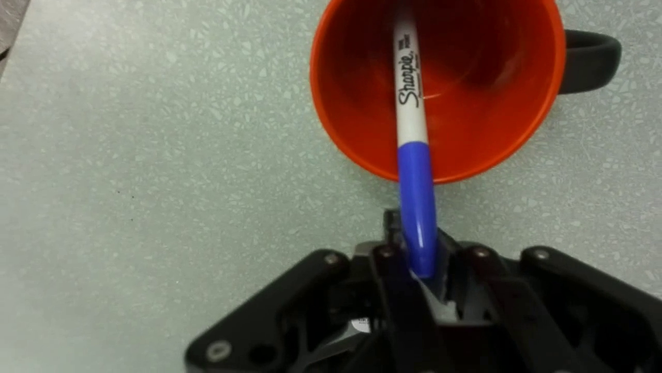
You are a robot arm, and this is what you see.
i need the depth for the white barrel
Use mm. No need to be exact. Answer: 168
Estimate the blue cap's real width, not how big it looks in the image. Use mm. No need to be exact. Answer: 14
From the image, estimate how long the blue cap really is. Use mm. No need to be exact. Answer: 56
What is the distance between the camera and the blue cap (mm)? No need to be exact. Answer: 150
